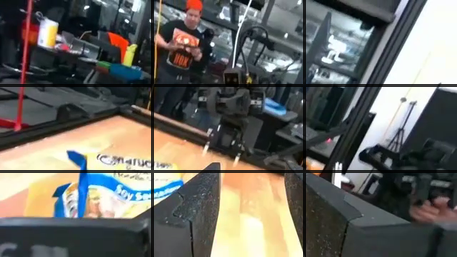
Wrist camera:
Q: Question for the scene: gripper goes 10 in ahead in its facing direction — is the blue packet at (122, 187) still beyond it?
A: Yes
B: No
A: B: No
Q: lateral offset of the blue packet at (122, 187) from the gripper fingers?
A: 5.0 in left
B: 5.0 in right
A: A: 5.0 in left
